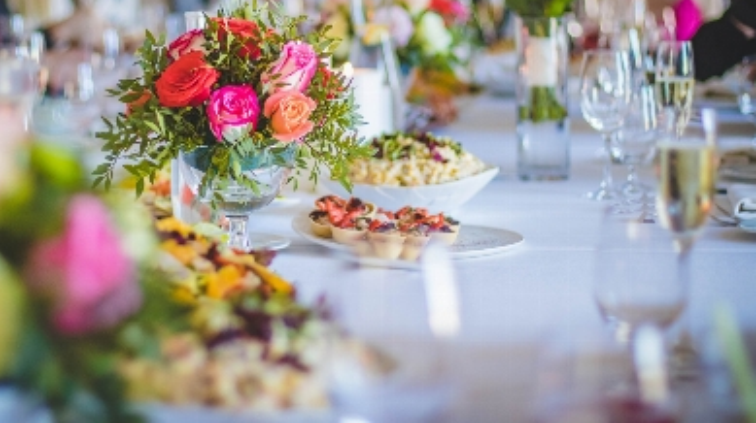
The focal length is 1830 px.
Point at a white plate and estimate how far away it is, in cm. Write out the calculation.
Position in the image: (459, 249)
Opposite edges: (292, 227), (519, 243)
Size in the image = √((519 - 292)² + (243 - 227)²) = 228 px
True size ≈ 25.9 cm
Depth = focal length · true size / size in the image = 1830 · 25.9 / 228 = 207.9 cm
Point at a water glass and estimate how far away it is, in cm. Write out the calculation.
Position in the image: (605, 103)
Opposite edges: (605, 198), (607, 51)
Size in the image = √((607 - 605)² + (198 - 51)²) = 147 px
True size ≈ 19.3 cm
Depth = focal length · true size / size in the image = 1830 · 19.3 / 147 = 240.3 cm
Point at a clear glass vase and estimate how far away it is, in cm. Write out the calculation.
Position in the image: (543, 97)
Opposite edges: (541, 16), (543, 179)
Size in the image = √((543 - 541)² + (179 - 16)²) = 163 px
True size ≈ 23.1 cm
Depth = focal length · true size / size in the image = 1830 · 23.1 / 163 = 259.3 cm
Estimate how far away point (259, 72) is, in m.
1.964
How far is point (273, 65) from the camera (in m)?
1.949
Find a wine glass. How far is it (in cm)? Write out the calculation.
Position in the image: (687, 202)
Opposite edges: (681, 375), (702, 109)
Size in the image = √((702 - 681)² + (375 - 109)²) = 267 px
True size ≈ 24.7 cm
Depth = focal length · true size / size in the image = 1830 · 24.7 / 267 = 169.3 cm
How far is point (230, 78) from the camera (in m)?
1.971
